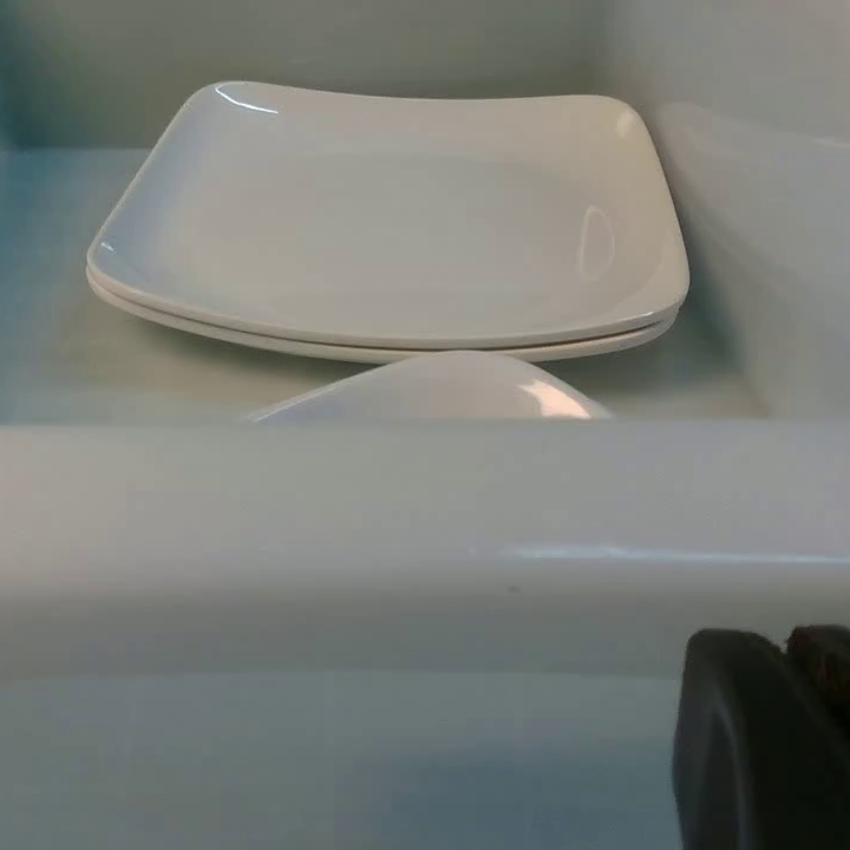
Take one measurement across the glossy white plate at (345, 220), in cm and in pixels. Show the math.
True size ≈ 23.0 cm
Opposite edges: (115, 207), (678, 228)
Size in the image = √((678 - 115)² + (228 - 207)²) = 563 px
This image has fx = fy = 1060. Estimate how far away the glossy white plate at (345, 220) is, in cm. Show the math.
Distance from the camera = focal length · true size / size in the image = 1060 · 23.0 / 563 = 43.3 cm
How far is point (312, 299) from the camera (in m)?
0.406
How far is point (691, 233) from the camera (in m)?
0.463
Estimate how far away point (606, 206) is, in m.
0.464
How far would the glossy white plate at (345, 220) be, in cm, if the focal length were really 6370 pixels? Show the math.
Distance from the camera = focal length · true size / size in the image = 6370 · 23.0 / 563 = 260.2 cm
